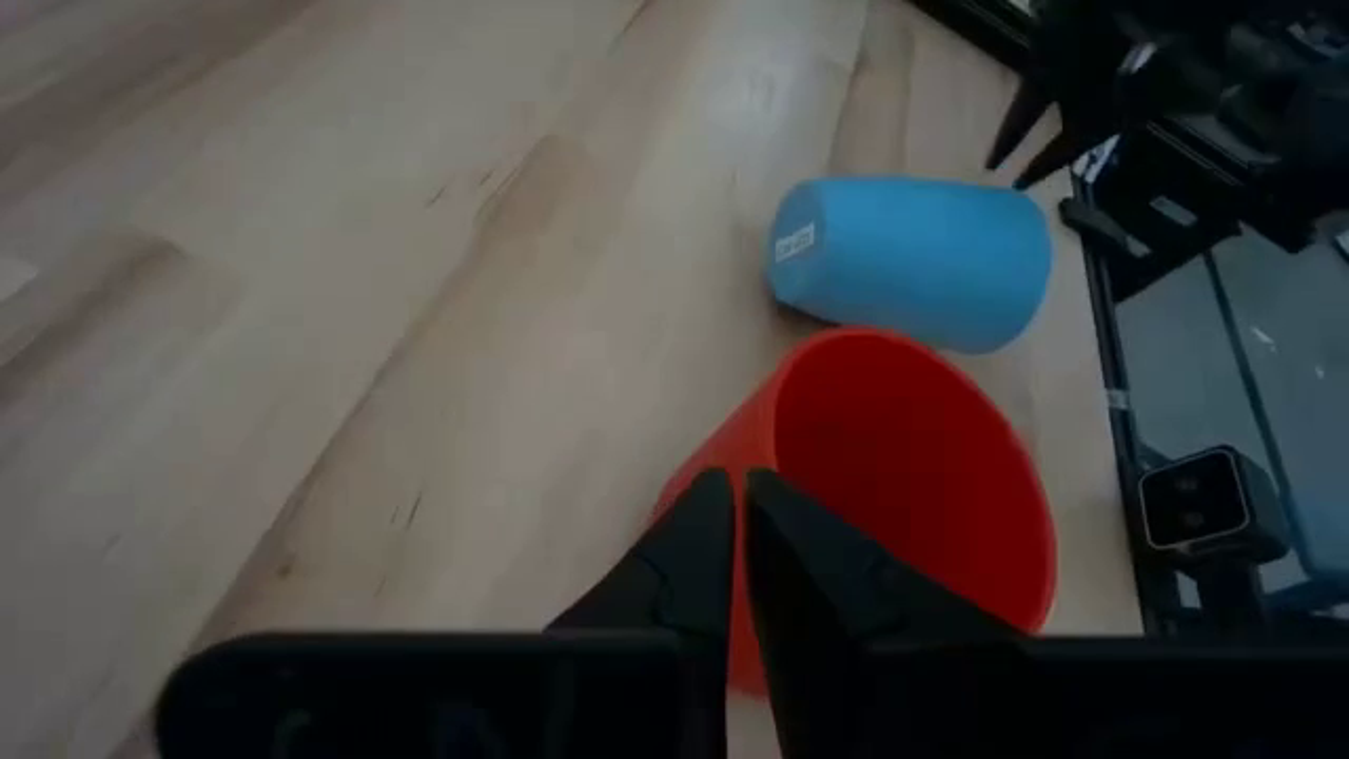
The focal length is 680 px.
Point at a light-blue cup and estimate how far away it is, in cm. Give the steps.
Position in the image: (915, 256)
Edges: (770, 239), (1046, 279)
Span in pixels = √((1046 − 770)² + (279 − 239)²) = 279 px
Physical span ≈ 12.0 cm
Distance = focal length × physical span / span in pixels = 680 × 12.0 / 279 = 29.2 cm
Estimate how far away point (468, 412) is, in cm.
22.7
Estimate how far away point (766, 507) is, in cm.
8.8
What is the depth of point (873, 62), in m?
0.485
